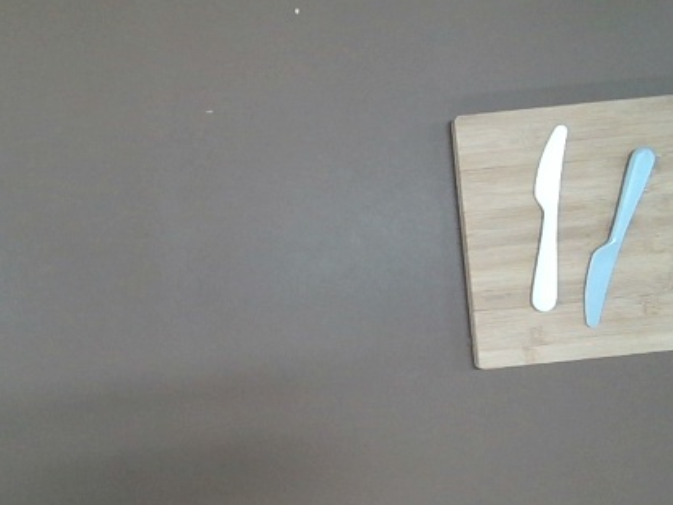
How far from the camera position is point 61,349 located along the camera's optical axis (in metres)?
0.59

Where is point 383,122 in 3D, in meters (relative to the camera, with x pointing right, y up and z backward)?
(0.044, 0.122, -0.614)

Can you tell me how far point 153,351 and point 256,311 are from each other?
0.10m

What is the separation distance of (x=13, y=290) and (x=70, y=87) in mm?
203

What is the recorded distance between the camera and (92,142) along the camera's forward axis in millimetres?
603

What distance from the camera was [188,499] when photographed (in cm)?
58.5

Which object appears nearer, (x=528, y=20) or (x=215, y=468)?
(x=215, y=468)

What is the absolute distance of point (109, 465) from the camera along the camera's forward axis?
0.58 m

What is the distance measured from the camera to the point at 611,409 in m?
0.60

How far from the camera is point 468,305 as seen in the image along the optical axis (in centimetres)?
60.6

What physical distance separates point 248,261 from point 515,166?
10.53 inches

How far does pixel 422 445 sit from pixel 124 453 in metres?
0.29

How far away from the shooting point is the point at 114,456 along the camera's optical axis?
58.4 cm

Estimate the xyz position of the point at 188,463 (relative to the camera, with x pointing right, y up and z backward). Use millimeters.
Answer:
(-142, -203, -587)

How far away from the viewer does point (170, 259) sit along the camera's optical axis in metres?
0.60

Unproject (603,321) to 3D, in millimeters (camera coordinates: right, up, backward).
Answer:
(252, -66, -601)

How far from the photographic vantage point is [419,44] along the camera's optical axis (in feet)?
2.04

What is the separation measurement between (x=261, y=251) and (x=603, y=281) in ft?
1.07

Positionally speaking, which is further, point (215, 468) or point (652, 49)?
point (652, 49)

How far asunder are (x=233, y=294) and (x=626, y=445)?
0.41 m
